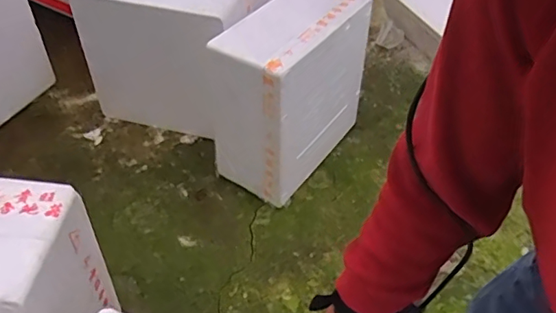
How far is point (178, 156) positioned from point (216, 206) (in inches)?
9.89

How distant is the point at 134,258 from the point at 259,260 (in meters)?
0.34

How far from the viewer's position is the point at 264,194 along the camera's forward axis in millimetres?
1544

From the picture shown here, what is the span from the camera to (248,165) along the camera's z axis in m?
1.58

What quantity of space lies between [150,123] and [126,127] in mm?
83

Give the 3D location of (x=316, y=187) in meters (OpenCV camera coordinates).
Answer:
(0.122, 0.098, 1.619)

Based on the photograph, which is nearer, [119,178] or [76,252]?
[76,252]

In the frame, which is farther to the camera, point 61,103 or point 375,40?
point 375,40

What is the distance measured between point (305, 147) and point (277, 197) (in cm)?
17.1

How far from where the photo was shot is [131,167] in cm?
167.3

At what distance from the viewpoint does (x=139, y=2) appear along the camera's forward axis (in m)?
1.45

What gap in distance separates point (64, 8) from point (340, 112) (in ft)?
3.98

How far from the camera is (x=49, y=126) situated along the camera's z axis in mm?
1798

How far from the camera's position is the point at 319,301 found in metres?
0.55

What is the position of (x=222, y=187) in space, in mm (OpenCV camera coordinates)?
(-170, 96, 1605)

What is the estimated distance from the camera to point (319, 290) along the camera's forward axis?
54.24 inches

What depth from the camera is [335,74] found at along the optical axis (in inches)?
57.43

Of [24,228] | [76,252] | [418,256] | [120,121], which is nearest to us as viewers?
[418,256]

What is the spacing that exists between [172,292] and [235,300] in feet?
0.54

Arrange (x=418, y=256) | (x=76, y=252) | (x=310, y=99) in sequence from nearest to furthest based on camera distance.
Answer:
(x=418, y=256) < (x=76, y=252) < (x=310, y=99)

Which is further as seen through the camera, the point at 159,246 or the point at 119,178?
the point at 119,178

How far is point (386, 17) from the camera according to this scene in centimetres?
214.0

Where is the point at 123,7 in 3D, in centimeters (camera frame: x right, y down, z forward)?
(-42.8, -41.4, 144.6)
